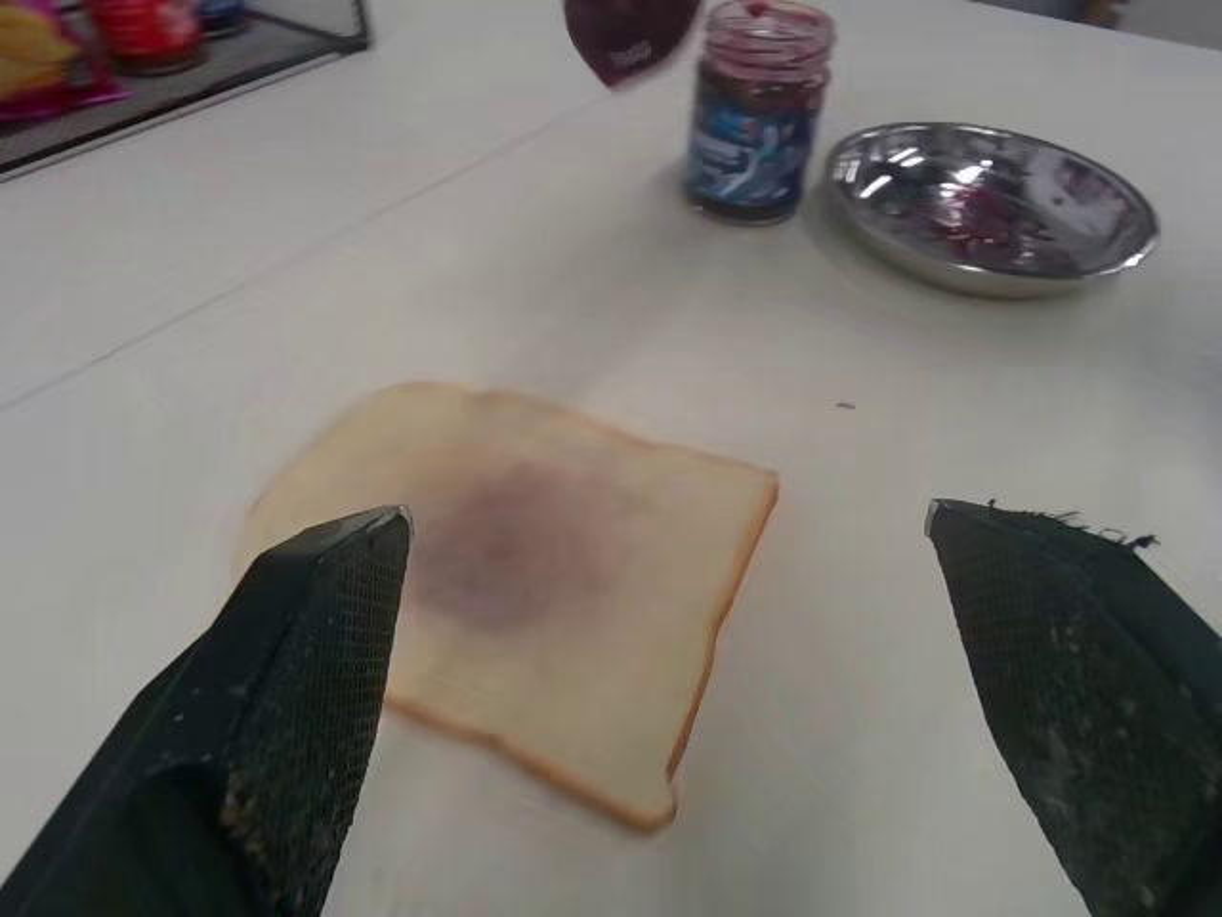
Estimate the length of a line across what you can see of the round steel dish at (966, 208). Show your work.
Real span ~ 13.4 cm
Opposite edges: (828, 185), (1156, 240)
Span in pixels = sqrt((1156 - 828)**2 + (240 - 185)**2) = 333 px
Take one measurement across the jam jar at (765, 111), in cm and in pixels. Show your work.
Real span ~ 5.1 cm
Opposite edges: (696, 97), (815, 122)
Span in pixels = sqrt((815 - 696)**2 + (122 - 97)**2) = 122 px
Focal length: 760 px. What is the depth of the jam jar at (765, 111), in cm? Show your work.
Distance = focal length * real span / span in pixels = 760 * 5.1 / 122 = 31.8 cm
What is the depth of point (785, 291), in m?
0.315
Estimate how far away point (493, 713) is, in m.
0.182
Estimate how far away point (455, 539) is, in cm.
21.7
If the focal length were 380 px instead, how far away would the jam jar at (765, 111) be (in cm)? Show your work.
Distance = focal length * real span / span in pixels = 380 * 5.1 / 122 = 15.9 cm
